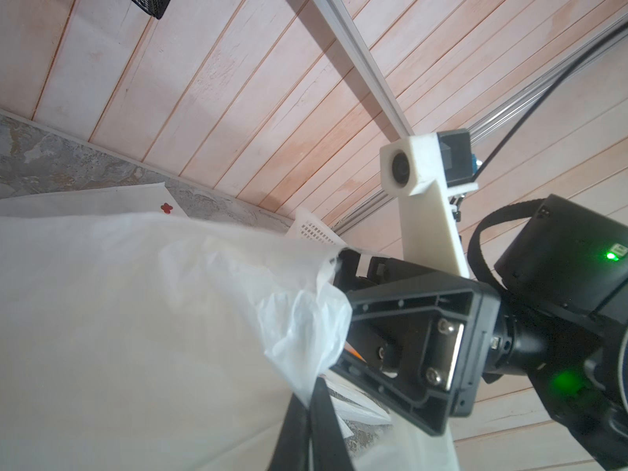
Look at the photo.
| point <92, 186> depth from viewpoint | 37 cm |
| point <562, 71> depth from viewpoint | 65 cm |
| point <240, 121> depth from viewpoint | 49 cm |
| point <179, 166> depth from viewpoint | 52 cm |
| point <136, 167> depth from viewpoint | 44 cm |
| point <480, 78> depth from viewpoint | 62 cm |
